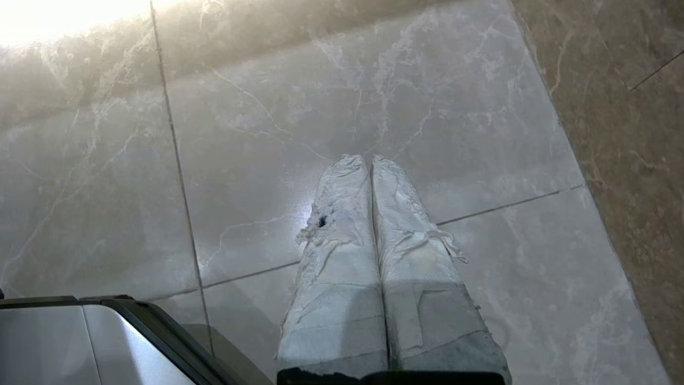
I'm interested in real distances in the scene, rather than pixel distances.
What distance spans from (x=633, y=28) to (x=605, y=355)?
0.408 metres

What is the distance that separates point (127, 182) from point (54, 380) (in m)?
0.354

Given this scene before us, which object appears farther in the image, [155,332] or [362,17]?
[362,17]

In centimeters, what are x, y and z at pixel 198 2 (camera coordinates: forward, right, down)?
(70.4, -24.4, -32.2)

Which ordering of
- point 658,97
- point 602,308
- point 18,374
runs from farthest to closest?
1. point 602,308
2. point 658,97
3. point 18,374

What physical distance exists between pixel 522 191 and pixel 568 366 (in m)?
0.241

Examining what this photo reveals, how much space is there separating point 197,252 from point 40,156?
0.308 meters

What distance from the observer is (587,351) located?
56.4cm

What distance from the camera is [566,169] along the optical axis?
61.1cm

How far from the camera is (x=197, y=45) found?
26.99 inches

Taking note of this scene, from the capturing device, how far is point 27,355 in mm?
346

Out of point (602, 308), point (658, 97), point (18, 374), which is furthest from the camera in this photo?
point (602, 308)

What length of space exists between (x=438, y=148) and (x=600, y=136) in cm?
20.8

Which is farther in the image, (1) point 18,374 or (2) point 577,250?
(2) point 577,250

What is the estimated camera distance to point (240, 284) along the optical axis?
1.957 ft

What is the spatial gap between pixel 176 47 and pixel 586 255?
0.700 metres

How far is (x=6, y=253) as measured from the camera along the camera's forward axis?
2.025 ft

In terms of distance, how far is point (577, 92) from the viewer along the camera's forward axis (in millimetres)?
570

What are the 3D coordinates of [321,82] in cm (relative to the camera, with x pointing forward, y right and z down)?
(66.2, -3.4, -17.3)

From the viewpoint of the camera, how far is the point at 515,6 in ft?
2.182

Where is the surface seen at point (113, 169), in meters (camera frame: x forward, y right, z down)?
(0.643, -0.357, -0.037)

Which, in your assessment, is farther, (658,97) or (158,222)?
(158,222)

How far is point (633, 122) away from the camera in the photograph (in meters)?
0.487
